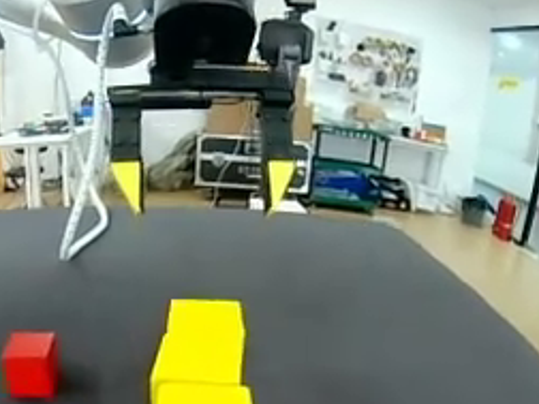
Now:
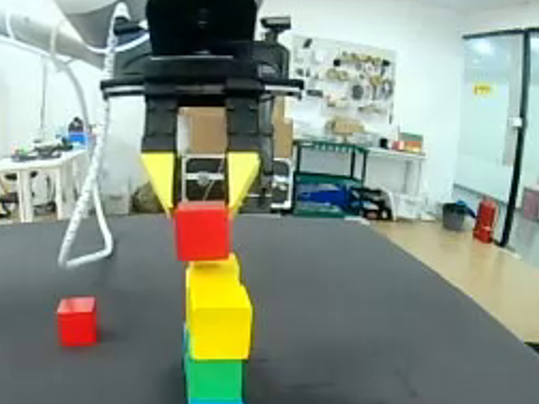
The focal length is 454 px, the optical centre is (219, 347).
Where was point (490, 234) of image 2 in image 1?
[510, 232]
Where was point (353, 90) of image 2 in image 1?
[377, 76]
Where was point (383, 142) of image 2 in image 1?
[406, 131]
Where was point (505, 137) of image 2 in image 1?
[530, 135]
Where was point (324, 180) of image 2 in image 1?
[342, 166]
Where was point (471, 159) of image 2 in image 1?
[494, 153]
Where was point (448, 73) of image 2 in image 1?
[474, 65]
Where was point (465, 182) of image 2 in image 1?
[486, 177]
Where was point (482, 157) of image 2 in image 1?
[505, 152]
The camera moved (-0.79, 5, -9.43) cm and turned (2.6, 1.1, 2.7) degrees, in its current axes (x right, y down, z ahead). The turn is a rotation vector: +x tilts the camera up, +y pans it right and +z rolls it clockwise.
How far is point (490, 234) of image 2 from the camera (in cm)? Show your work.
Match in image 1: (510, 232)
Lens distortion: too large to triangulate
Depth by eye ≈ 403.3 cm
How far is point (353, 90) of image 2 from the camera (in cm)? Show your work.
Match in image 1: (377, 76)
Lens distortion: too large to triangulate
Depth by eye ≈ 407.0 cm
